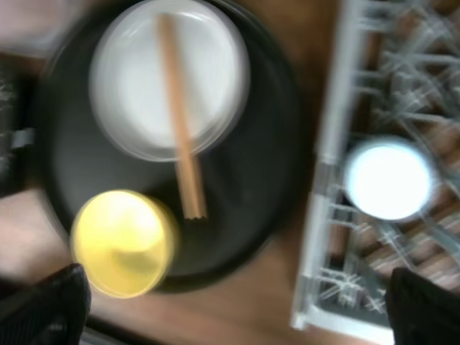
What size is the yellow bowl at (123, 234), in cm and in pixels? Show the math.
Actual size ≈ 12.5 cm
Edge pixels: (100, 290), (144, 195)
Apparent size = √((144 - 100)² + (290 - 195)²) = 105 px
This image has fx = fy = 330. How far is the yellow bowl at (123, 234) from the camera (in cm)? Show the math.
Depth = focal length · actual size / apparent size = 330 · 12.5 / 105 = 39.3 cm
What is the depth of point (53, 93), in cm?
44.5
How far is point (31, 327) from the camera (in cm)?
7.0
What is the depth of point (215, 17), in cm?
36.2
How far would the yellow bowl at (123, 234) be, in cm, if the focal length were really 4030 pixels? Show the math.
Depth = focal length · actual size / apparent size = 4030 · 12.5 / 105 = 479.8 cm
